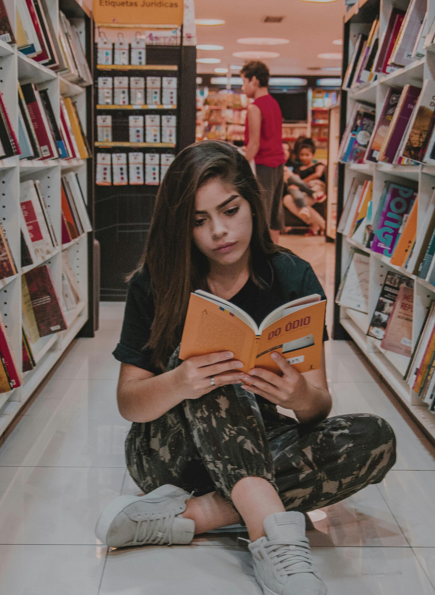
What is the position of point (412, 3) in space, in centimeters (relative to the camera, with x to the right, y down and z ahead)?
(72, -108, 290)

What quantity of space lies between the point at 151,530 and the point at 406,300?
1.65m

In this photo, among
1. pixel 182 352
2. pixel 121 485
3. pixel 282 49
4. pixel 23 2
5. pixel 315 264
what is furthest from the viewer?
pixel 282 49

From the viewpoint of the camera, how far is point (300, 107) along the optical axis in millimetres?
14604

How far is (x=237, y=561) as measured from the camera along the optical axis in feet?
5.61

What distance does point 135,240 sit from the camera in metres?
5.28

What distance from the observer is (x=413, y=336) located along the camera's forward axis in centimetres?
262

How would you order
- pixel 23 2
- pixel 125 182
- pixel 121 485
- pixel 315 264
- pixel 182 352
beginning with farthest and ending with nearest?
pixel 315 264
pixel 125 182
pixel 23 2
pixel 121 485
pixel 182 352

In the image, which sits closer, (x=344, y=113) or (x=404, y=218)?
(x=404, y=218)

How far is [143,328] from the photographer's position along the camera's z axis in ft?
5.76

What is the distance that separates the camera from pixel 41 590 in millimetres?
1574

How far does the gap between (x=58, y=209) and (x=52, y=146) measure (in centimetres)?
30

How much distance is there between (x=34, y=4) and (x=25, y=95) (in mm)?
334

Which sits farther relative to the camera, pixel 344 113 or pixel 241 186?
pixel 344 113

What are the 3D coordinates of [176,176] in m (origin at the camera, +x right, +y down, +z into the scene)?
(-0.09, -0.25, 1.63)

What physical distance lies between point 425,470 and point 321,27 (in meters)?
8.48

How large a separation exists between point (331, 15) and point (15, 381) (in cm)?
780

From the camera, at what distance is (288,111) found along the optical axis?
47.8ft

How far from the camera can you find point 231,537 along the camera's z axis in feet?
6.02

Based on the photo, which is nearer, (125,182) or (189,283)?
(189,283)

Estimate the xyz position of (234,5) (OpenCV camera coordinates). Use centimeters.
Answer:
(19, -320, 863)

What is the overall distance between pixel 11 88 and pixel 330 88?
1278 cm

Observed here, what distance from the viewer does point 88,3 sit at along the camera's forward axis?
9.32m
